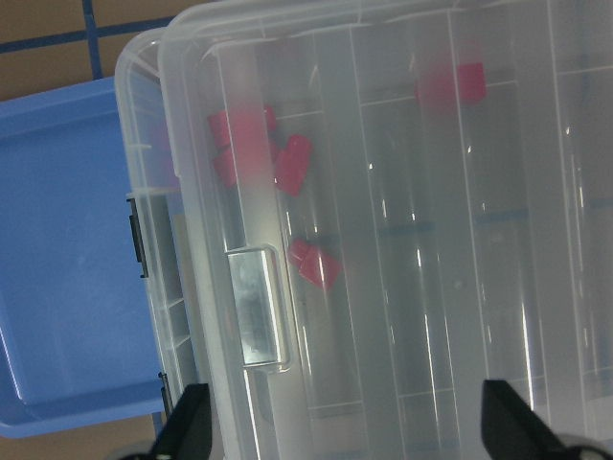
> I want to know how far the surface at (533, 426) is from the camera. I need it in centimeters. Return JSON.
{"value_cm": 11.5}
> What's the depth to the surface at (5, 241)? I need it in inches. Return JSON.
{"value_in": 18.2}
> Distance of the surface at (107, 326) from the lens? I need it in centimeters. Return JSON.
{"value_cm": 46.8}
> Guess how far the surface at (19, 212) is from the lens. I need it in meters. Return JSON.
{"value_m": 0.458}
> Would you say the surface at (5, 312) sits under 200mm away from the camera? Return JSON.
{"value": false}
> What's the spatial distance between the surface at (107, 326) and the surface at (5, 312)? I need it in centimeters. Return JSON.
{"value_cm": 11.1}
